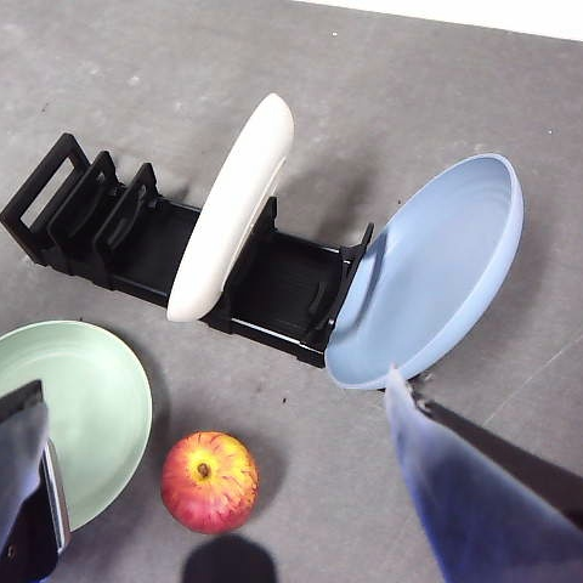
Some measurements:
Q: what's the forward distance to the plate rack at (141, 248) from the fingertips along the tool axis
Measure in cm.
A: 43.1 cm
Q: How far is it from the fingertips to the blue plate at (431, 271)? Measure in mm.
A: 329 mm
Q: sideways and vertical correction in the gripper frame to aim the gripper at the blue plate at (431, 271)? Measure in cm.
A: 16.1 cm right; 6.6 cm down
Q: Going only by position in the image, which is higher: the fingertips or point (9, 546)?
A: the fingertips
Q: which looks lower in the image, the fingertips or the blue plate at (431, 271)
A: the fingertips
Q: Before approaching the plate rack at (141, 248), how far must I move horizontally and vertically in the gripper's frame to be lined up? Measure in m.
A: 0.082 m left; 0.094 m down
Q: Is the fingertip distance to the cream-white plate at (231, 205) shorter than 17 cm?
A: no
